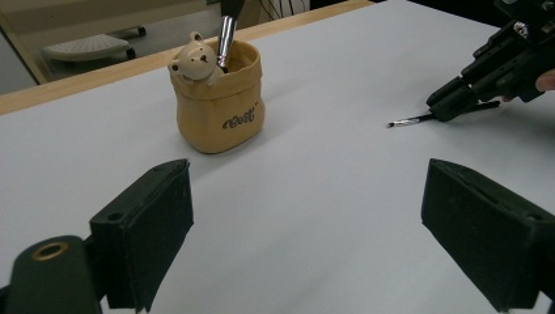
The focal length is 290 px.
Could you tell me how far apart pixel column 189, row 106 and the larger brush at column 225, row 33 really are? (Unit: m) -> 0.077
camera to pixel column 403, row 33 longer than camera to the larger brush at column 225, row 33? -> yep
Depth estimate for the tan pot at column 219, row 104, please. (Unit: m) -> 0.235
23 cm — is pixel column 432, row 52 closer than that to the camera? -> nope
